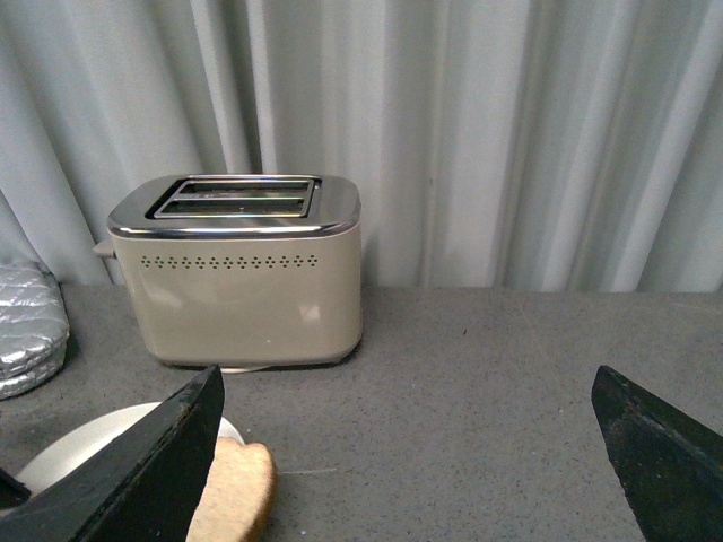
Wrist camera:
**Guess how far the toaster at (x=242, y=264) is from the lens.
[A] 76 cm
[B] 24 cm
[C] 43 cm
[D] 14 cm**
C

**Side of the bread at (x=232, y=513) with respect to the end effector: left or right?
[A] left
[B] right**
A

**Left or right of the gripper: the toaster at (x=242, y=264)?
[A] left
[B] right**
A

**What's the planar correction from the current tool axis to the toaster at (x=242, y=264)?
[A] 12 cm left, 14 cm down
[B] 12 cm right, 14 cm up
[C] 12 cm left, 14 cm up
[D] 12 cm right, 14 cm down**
A

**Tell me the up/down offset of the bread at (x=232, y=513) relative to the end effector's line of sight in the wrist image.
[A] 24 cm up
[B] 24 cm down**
B

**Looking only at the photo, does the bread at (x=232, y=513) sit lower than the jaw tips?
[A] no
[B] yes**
B

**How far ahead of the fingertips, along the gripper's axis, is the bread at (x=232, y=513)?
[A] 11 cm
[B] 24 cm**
A

